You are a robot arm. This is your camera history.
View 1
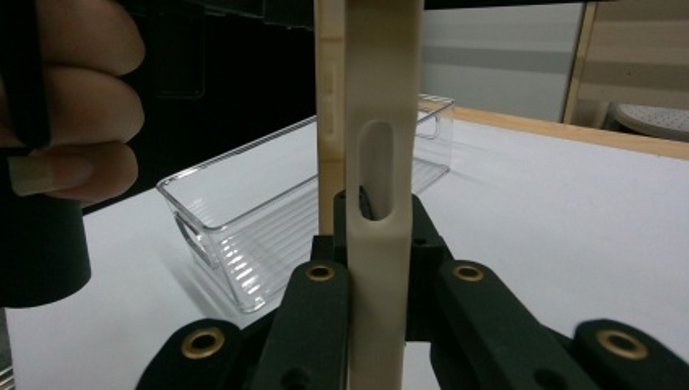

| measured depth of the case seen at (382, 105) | 2.4 inches |
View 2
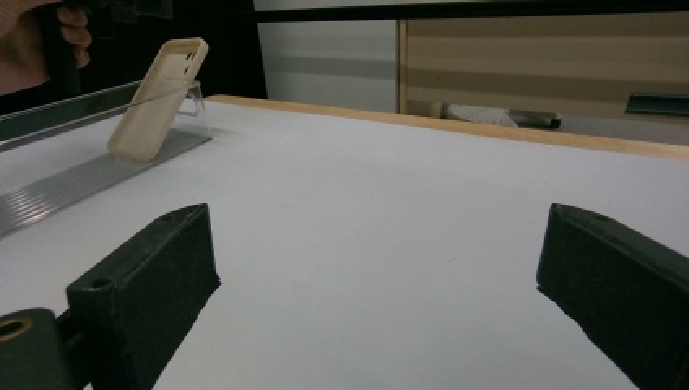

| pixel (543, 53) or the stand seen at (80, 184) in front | the stand seen at (80, 184) |
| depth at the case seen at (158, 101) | 15.5 inches |
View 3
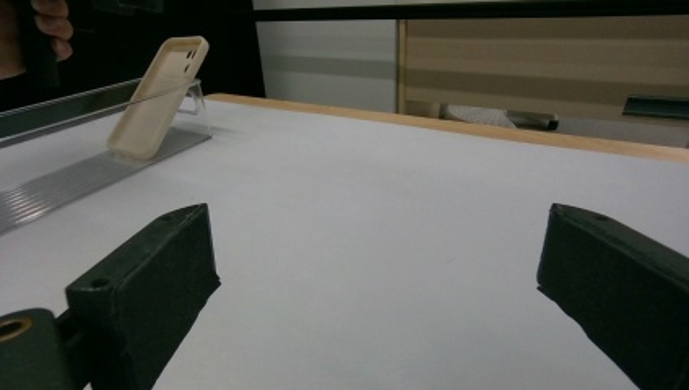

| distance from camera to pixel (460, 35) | 52.2 inches |
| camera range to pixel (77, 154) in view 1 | 4.1 inches |
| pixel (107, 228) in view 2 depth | 11.7 inches |
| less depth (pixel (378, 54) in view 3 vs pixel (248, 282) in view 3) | pixel (248, 282) in view 3 |
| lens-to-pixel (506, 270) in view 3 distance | 8.9 inches |
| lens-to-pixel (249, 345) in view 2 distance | 7.5 inches |
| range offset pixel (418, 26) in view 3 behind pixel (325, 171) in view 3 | 40.5 inches |
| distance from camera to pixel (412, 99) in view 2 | 61.6 inches |
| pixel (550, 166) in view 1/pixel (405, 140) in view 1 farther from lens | pixel (550, 166) in view 1 |
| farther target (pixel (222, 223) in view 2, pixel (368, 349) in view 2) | pixel (222, 223) in view 2 |
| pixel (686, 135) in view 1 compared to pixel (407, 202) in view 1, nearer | pixel (407, 202) in view 1 |
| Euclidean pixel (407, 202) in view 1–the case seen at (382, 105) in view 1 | 0.7 inches |
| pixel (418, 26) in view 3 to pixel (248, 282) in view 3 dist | 55.4 inches |
